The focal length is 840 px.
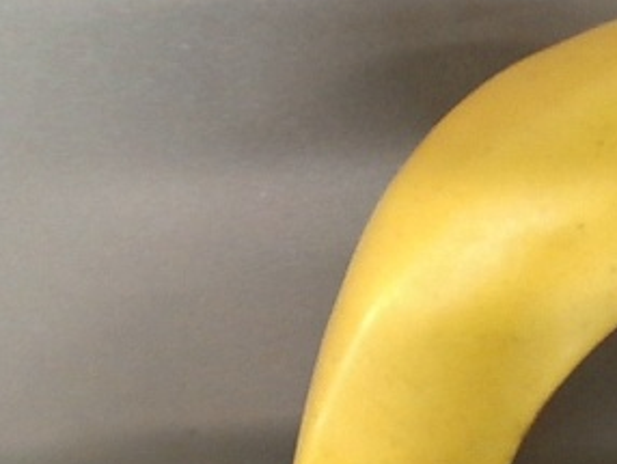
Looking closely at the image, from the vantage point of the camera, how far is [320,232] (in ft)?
0.531

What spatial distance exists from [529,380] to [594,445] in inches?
2.46

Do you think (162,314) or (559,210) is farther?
(162,314)

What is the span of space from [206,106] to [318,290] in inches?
1.60

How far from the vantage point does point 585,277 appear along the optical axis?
10.4 centimetres

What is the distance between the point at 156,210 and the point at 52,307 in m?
0.033

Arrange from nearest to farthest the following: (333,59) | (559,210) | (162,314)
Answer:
(559,210) → (333,59) → (162,314)

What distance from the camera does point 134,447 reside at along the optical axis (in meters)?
0.189

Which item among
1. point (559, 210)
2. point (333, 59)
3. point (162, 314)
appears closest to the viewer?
point (559, 210)

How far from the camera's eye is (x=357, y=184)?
0.157 meters

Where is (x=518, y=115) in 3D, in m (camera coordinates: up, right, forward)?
(0.015, 0.027, 0.106)

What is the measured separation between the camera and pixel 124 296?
177mm

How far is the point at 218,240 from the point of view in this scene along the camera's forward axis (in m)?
0.168

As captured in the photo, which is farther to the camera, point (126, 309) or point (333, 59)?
point (126, 309)

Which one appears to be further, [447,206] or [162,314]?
[162,314]

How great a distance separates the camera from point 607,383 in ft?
0.515

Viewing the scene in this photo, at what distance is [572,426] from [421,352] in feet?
0.225

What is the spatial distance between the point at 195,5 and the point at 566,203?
82 millimetres

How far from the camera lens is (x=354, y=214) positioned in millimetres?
159

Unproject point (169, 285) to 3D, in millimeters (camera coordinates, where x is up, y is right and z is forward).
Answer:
(-11, -27, 174)

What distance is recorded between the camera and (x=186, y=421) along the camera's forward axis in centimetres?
18.3

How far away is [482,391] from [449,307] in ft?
0.043

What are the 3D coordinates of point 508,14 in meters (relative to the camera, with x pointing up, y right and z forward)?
(0.037, 0.034, 0.141)
